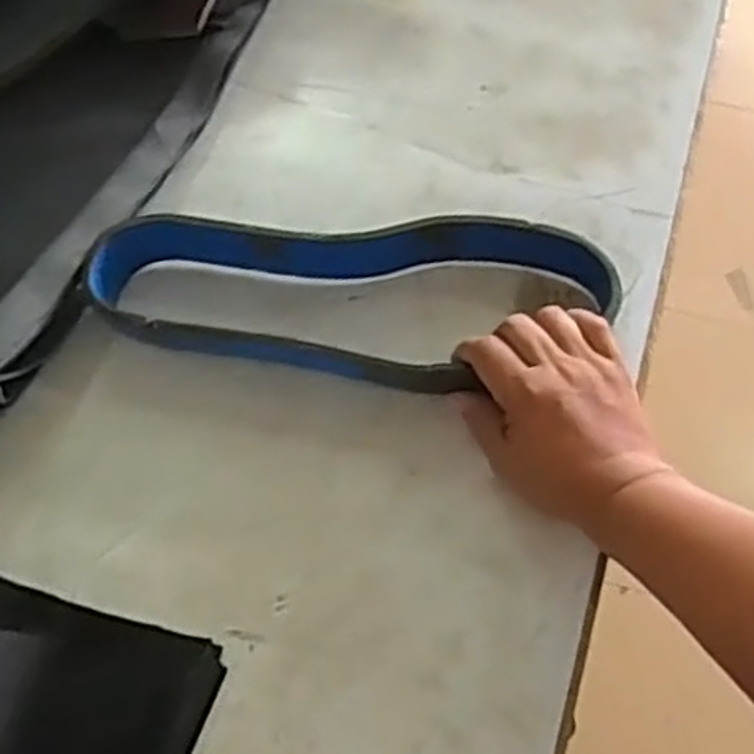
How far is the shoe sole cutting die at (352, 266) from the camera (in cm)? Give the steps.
Opposite edges: (86, 296), (621, 296)
True size ≈ 32.7 cm
Size in the image = 621 - 86 = 535 px
Focal length ≈ 950 px
Depth = focal length * true size / size in the image = 950 * 32.7 / 535 = 58.1 cm
